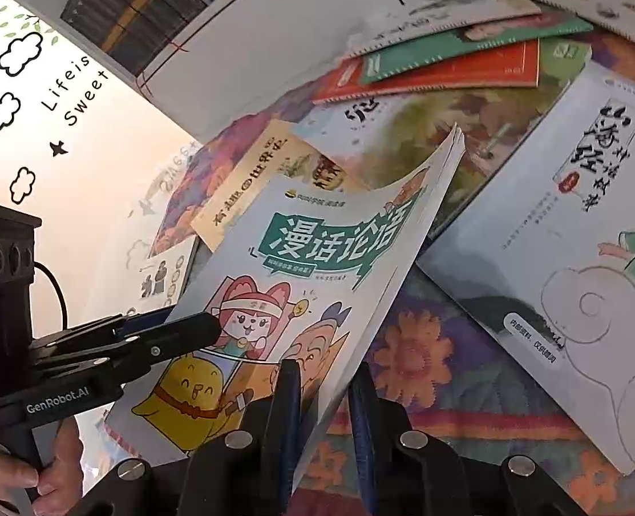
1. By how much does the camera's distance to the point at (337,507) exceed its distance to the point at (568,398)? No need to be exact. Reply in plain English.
The camera's distance to the point at (337,507) is greater than its distance to the point at (568,398) by 42 mm.
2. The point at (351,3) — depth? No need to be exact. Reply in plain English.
From the lens, the point at (351,3) is about 401 mm away.
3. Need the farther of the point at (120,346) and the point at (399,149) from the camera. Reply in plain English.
In this photo, of the point at (120,346) and the point at (399,149), the more distant one is the point at (399,149).
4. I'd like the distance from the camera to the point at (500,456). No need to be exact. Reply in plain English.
The point at (500,456) has a depth from the camera of 130 mm.
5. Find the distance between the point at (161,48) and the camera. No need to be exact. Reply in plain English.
In camera coordinates, the point at (161,48) has a depth of 512 mm.
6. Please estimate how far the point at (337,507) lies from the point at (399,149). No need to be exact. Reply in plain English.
distance from the point at (337,507) to the point at (399,149) is roughly 250 mm
